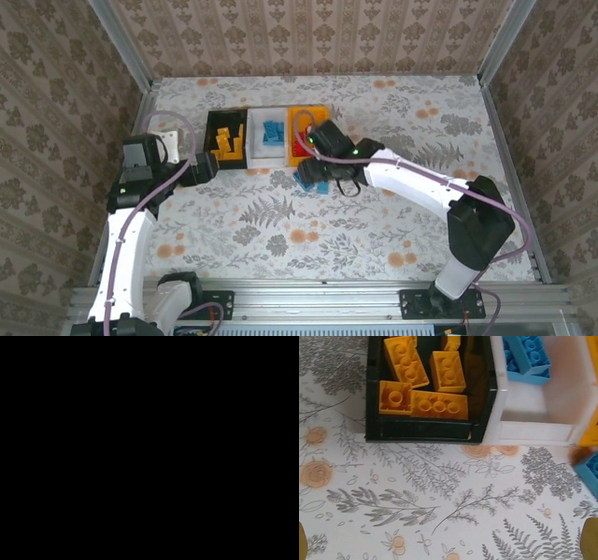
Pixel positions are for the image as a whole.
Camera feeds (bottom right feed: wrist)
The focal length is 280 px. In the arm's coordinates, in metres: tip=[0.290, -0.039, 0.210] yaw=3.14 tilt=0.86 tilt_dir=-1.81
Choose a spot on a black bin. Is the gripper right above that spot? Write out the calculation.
Black bin: pixel (373, 345)
Spot straight below the gripper: (389, 537)
Gap right in the image ~ -0.030 m
Gap up in the image ~ 0.157 m
Image right, in the arm's axes = (cos(yaw), sin(yaw)) = (cos(3.14), sin(3.14)) = (-1.000, 0.002)
Image up, in the arm's axes = (-sin(yaw), cos(yaw)) = (-0.002, -1.000)
Move = gap right * image right + gap up * image up = -0.030 * (-1.000, 0.002) + 0.157 * (-0.002, -1.000) = (0.030, -0.157) m
Goal = tip + move = (0.290, -0.039) + (0.030, -0.157) = (0.320, -0.196) m
Length of the move = sqrt(0.030**2 + (-0.157)**2) = 0.160 m
Lined up (within 0.02 m)? 0.160 >= 0.02, so no
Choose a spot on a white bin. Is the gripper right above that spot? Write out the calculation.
White bin: pixel (535, 431)
Spot straight below the gripper: (389, 537)
Gap right in the image ~ 0.149 m
Gap up in the image ~ 0.107 m
Image right, in the arm's axes = (cos(yaw), sin(yaw)) = (cos(3.14), sin(3.14)) = (-1.000, 0.002)
Image up, in the arm's axes = (-sin(yaw), cos(yaw)) = (-0.002, -1.000)
Move = gap right * image right + gap up * image up = 0.149 * (-1.000, 0.002) + 0.107 * (-0.002, -1.000) = (-0.149, -0.107) m
Goal = tip + move = (0.290, -0.039) + (-0.149, -0.107) = (0.141, -0.146) m
Length of the move = sqrt((-0.149)**2 + (-0.107)**2) = 0.183 m
Lined up (within 0.02 m)? 0.183 >= 0.02, so no
